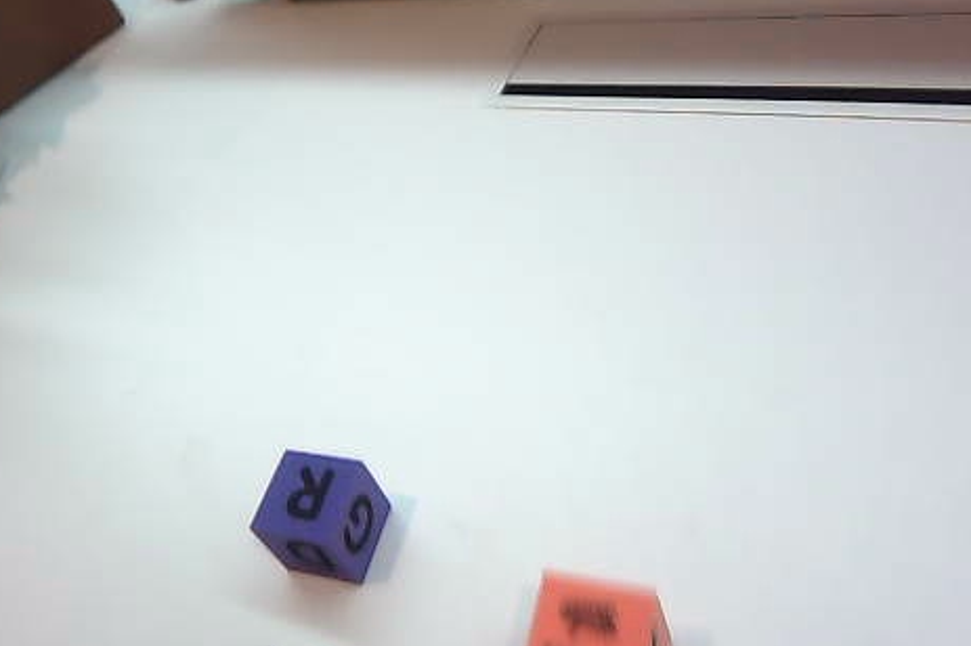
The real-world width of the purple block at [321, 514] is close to 6.6 centimetres.
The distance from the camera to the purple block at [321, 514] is 49.7 centimetres.
